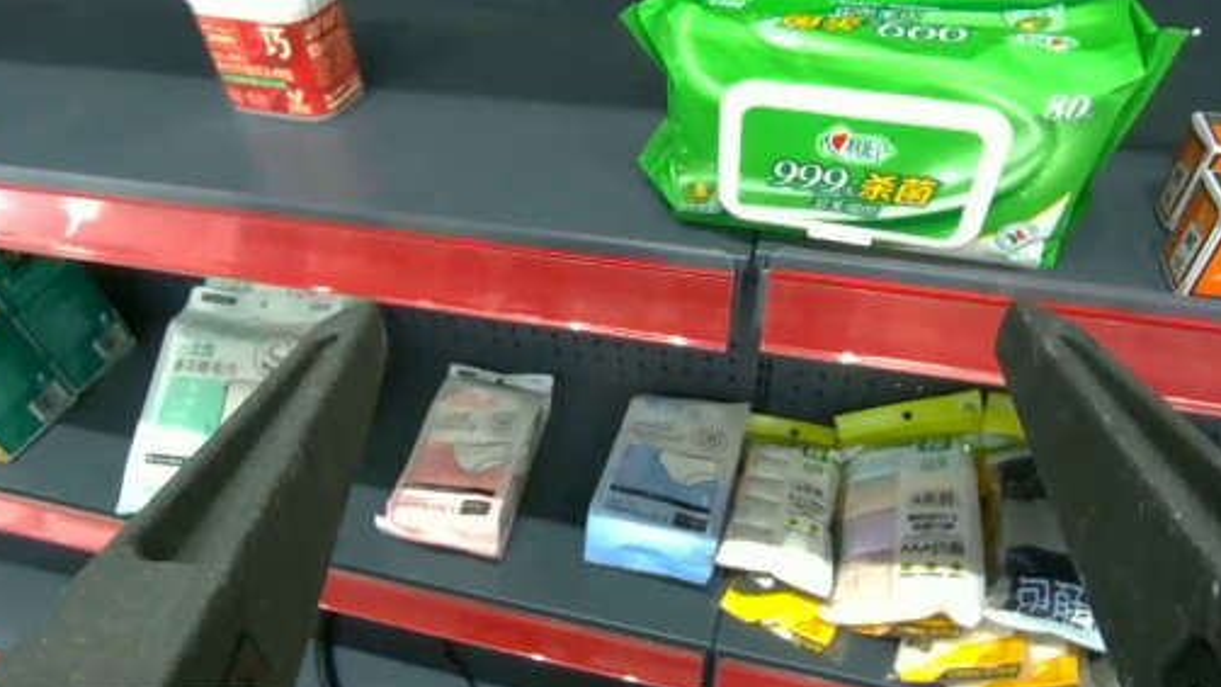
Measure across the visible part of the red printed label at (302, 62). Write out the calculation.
Real size ~ 8.4 cm
Edges: (219, 70), (355, 57)
Apparent size = sqrt((355 - 219)**2 + (70 - 57)**2) = 137 px
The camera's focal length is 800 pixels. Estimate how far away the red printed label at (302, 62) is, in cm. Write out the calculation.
Distance = focal length * real size / apparent size = 800 * 8.4 / 137 = 49.1 cm
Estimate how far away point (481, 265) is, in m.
0.420
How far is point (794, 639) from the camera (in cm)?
67.5
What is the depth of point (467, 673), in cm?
105.6
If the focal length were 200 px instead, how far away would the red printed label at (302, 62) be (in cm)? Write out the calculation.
Distance = focal length * real size / apparent size = 200 * 8.4 / 137 = 12.3 cm
